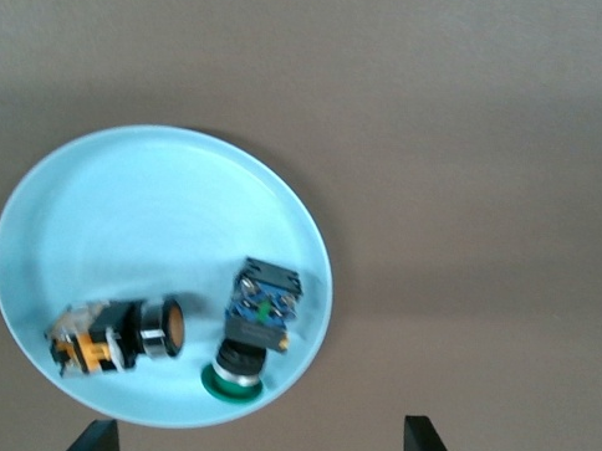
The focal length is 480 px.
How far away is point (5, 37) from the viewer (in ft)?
0.78

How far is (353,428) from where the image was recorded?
1.065 ft

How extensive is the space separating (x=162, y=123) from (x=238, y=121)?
4.0cm

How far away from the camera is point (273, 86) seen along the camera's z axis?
0.25m

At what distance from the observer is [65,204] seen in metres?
0.26

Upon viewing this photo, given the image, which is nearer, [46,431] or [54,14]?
[54,14]

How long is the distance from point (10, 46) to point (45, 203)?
80 mm

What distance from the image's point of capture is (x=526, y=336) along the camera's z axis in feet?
1.00

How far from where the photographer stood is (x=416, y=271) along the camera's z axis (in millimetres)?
287

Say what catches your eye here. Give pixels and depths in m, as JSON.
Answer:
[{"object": "green-capped switch", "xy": [251, 329], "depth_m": 0.260}, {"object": "orange switch", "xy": [118, 337], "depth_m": 0.250}]

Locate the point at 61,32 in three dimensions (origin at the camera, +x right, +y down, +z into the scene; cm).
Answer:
(-11.8, -9.5, 23.8)

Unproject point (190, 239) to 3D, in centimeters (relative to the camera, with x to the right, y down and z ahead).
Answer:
(-6.3, 0.8, 27.4)

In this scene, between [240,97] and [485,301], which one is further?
[485,301]

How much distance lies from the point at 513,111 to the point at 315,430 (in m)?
0.23

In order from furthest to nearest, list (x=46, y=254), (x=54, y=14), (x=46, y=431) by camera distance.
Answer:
(x=46, y=431), (x=46, y=254), (x=54, y=14)

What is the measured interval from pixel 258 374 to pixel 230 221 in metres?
0.09

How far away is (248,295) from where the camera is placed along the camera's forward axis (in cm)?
25.7

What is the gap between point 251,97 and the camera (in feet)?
0.83
